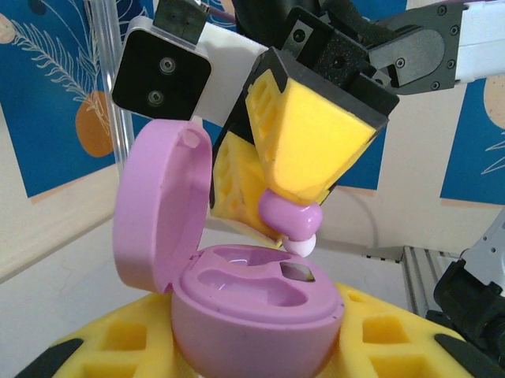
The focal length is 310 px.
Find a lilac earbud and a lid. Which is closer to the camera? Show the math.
Lilac earbud: at (297, 220), depth ~ 9.3 cm
Lid: at (153, 248), depth ~ 5.8 cm
Depths: 5.8 < 9.3
Answer: lid
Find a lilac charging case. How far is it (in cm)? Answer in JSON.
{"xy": [251, 316], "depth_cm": 5.6}
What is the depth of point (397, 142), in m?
0.628
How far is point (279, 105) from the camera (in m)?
0.103
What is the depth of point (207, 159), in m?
0.096
